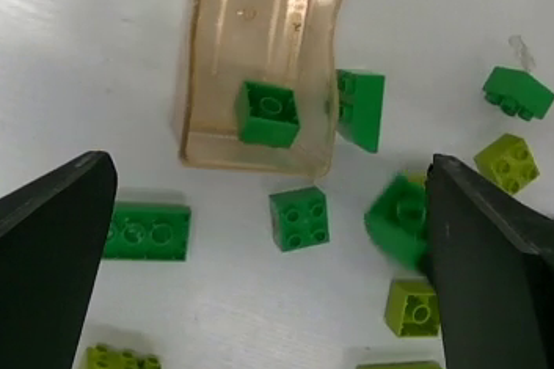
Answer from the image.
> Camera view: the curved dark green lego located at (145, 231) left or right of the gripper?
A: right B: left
B
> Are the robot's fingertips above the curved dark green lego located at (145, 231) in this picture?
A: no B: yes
B
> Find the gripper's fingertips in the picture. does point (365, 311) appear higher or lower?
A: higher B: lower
B
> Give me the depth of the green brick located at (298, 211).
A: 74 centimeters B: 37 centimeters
B
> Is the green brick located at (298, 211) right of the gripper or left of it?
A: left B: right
B
